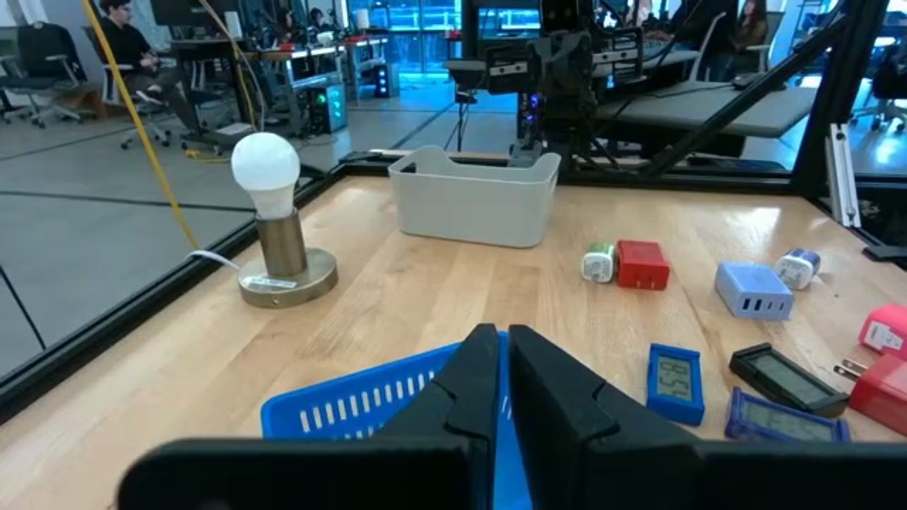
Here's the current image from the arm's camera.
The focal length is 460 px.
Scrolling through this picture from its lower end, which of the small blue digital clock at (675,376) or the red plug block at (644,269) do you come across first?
the small blue digital clock

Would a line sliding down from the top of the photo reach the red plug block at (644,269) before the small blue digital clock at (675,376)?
yes

